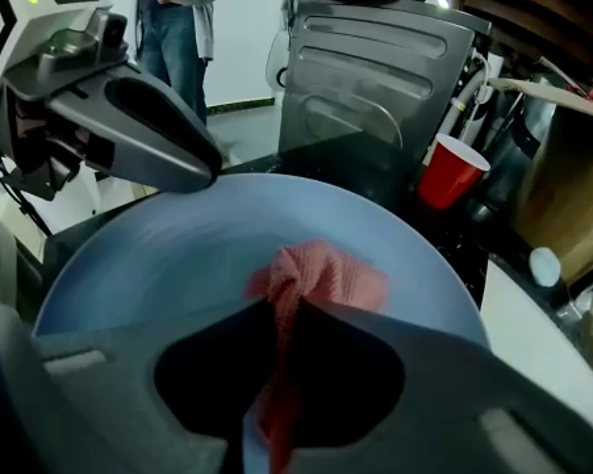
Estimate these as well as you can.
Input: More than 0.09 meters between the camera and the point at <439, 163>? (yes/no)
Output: yes
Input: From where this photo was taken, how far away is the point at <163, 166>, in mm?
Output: 93
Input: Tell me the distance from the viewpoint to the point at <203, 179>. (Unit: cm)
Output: 11
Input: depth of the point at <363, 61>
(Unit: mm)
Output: 357
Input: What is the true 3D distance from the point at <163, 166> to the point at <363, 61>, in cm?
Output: 53
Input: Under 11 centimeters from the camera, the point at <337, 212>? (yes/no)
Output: no
